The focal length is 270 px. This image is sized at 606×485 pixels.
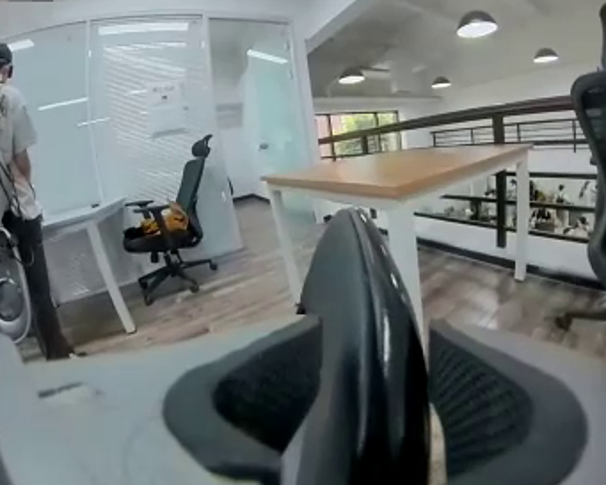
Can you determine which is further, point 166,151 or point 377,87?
point 377,87

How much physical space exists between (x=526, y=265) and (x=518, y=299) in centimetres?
26.4

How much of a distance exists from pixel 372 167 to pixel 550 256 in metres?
1.171

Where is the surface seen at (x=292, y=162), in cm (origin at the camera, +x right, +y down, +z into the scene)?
(-15.6, -98.1, 327.1)

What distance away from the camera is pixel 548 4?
2453 millimetres

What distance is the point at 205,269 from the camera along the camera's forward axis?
250.7 cm

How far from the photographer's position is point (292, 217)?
377.0 centimetres

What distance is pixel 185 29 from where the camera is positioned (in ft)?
7.010

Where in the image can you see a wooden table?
(398, 169)

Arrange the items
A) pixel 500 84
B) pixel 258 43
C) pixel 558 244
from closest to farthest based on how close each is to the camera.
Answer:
pixel 558 244, pixel 258 43, pixel 500 84

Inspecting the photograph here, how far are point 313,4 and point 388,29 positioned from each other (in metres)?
3.736

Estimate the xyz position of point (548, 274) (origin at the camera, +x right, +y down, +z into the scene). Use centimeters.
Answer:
(129.8, 24.3, 108.1)

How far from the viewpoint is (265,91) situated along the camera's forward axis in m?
3.188

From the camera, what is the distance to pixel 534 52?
3473mm

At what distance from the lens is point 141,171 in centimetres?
233.9

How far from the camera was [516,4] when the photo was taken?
2808mm

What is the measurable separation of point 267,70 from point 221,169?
1.514 m

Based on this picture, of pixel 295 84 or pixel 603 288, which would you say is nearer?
pixel 603 288
